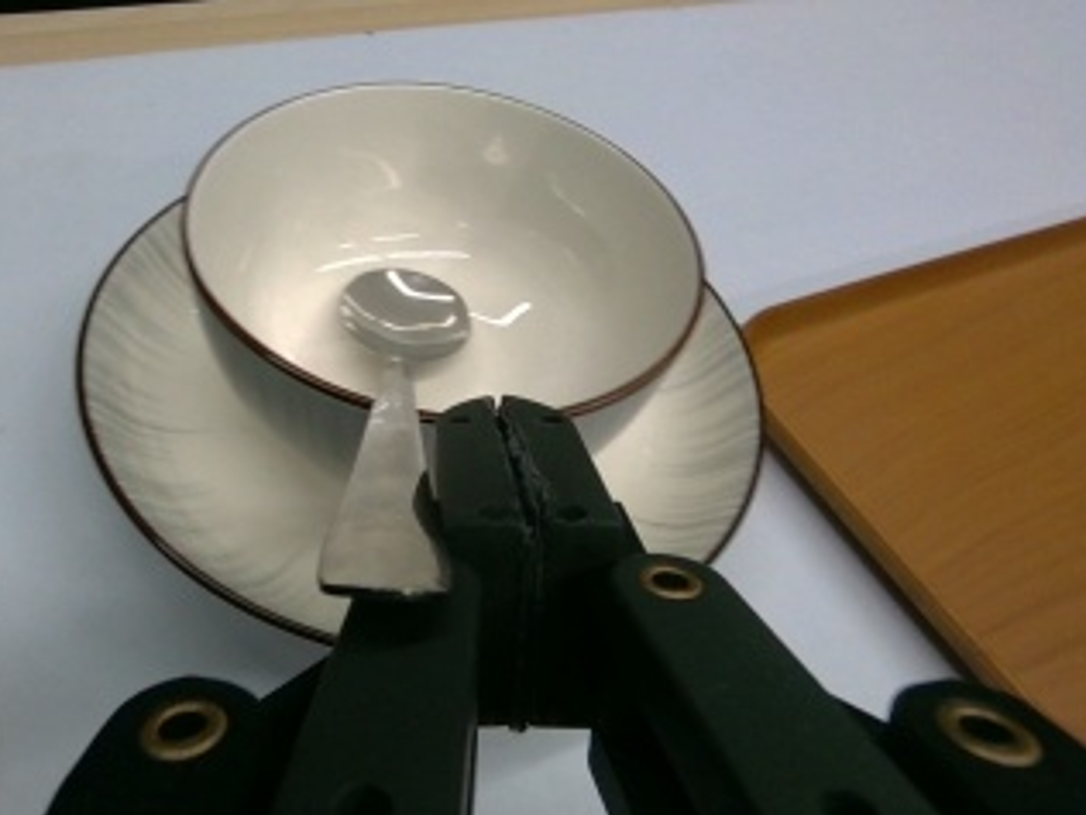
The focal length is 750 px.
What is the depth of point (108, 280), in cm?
20.0
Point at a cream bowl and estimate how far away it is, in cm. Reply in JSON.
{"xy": [441, 180], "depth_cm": 20.9}
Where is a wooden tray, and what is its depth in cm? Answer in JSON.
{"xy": [960, 373], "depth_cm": 26.7}
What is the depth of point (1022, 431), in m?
0.251
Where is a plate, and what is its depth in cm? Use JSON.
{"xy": [221, 445], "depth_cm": 19.6}
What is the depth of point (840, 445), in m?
0.237
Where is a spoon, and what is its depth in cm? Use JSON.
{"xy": [403, 314], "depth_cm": 20.1}
